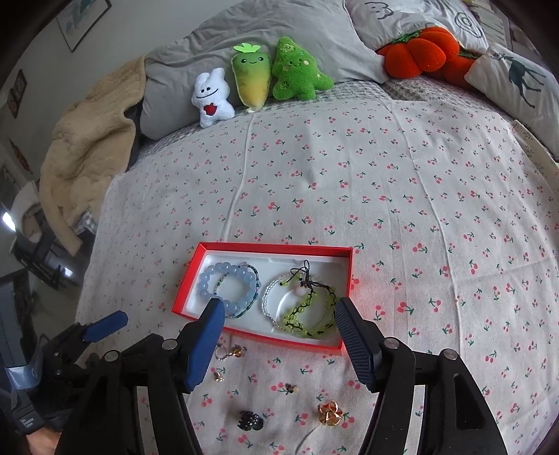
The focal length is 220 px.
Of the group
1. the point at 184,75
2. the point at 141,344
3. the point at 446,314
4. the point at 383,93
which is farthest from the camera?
the point at 184,75

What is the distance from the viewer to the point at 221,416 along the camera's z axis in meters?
0.18

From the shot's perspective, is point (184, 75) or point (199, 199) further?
point (184, 75)

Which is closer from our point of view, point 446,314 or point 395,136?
point 446,314

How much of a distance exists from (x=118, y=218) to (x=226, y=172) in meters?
0.40

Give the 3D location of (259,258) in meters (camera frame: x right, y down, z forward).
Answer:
(-0.023, 0.013, 0.228)

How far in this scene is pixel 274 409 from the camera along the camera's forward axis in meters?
0.17

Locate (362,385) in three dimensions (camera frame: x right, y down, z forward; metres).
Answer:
(0.076, 0.129, 0.161)

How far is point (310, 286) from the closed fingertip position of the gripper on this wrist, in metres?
0.07

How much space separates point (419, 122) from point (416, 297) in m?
0.34

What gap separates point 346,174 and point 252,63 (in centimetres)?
42.3

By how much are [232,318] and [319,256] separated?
10.6 centimetres

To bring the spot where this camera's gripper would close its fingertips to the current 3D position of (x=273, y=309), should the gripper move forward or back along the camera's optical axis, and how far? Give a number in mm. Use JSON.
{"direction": "forward", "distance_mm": 72}

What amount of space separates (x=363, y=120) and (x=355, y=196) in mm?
176

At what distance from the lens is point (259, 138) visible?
1.242 ft

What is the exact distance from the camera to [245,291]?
0.22 metres

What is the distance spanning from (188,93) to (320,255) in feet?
2.21

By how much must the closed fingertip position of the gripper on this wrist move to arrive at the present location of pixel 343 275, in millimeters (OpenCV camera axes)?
(57, -10, 61)

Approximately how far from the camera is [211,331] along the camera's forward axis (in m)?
0.09

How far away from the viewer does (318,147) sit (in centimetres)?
32.8

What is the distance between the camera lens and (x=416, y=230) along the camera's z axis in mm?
223

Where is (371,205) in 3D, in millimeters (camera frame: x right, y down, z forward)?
(117, -53, 258)

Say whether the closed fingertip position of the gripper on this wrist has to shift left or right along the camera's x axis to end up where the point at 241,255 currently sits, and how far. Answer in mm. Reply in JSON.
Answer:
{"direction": "left", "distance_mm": 44}

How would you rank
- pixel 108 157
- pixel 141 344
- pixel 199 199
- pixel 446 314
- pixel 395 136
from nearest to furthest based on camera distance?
1. pixel 141 344
2. pixel 446 314
3. pixel 395 136
4. pixel 199 199
5. pixel 108 157

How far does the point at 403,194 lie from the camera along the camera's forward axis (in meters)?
0.26

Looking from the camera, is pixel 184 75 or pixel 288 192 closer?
pixel 288 192

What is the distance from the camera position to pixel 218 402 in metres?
0.19
